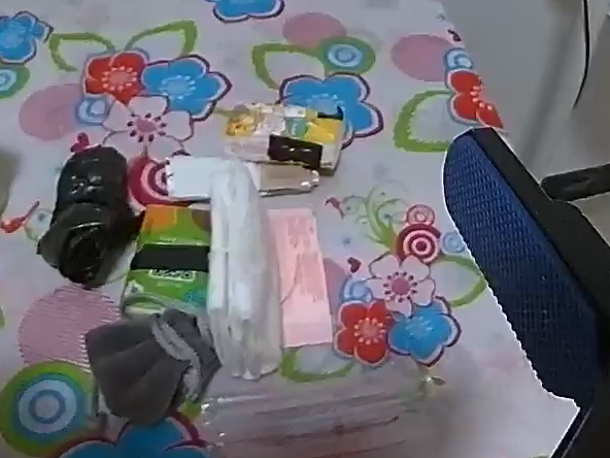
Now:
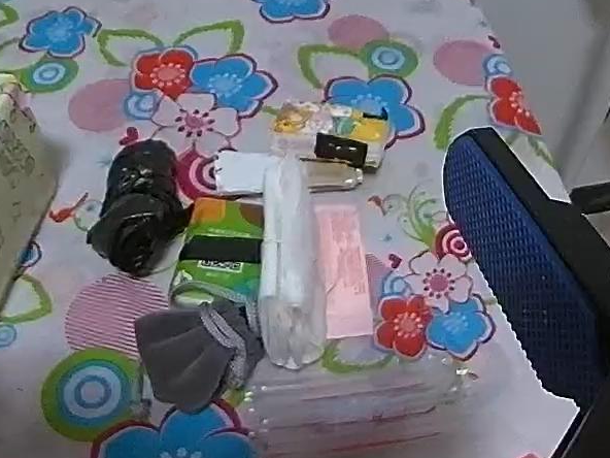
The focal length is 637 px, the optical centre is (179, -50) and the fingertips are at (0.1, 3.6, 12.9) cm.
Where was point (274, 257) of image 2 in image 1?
[222, 267]
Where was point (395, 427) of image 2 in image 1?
[358, 437]
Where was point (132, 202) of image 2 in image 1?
[79, 212]
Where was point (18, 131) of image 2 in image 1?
out of view
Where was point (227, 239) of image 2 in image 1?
[178, 247]
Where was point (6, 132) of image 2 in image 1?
out of view
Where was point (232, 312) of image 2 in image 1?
[183, 323]
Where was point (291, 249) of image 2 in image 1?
[239, 258]
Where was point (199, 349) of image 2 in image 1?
[150, 362]
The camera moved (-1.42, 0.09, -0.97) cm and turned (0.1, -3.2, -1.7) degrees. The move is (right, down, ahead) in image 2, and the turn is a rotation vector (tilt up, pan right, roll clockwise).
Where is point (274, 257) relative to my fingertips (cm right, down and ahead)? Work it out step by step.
In image 1: (222, 267)
Lens distortion: too large to triangulate
Depth by eye ≈ 25.5 cm
Right of the camera ≈ 4.2 cm
Down from the camera ≈ 13.5 cm
From the fingertips = (right, down, depth) - fingertips = (4.2, 13.5, 25.5) - (0.1, 3.6, 12.9) = (4.1, 9.9, 12.6) cm
Between the fingers? no
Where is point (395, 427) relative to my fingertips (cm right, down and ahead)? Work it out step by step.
In image 1: (358, 437)
Lens distortion: large, but it has little effect on this depth
Without the rotation = (358, 437) rotated by (-0.1, 3.2, 1.7) degrees = (382, 453)
Disparity in y = 453 - 427 = 26 px
Pixels from centre = 453 - (-50) = 503 px
Depth = (focal length * move down - pixels from centre * move ahead) / disparity = (637 * 0.09 - 503 * (-0.97)) / 26 = (57.33 - (-487.91)) / 26 = 545.24 / 26 = 21.0 cm
Right of the camera ≈ 9.5 cm
Down from the camera ≈ 21.0 cm
From the fingertips = (right, down, depth) - fingertips = (9.5, 21.0, 21.0) - (0.1, 3.6, 12.9) = (9.4, 17.4, 8.1) cm
Between the fingers? no
